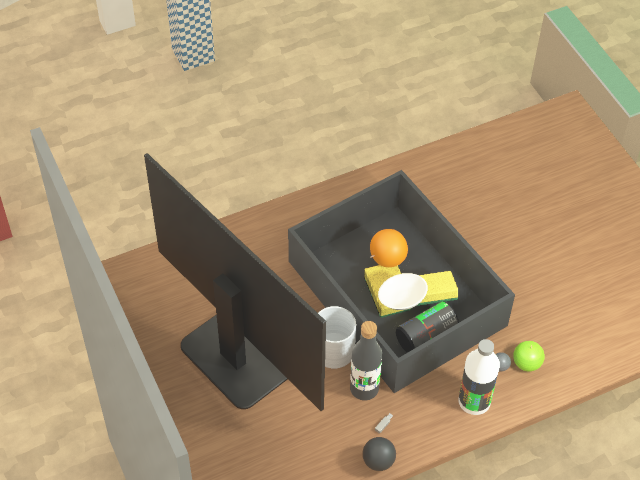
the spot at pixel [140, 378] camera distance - 2.16 m.
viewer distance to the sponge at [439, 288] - 2.73 m.
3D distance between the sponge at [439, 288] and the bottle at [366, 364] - 0.28 m.
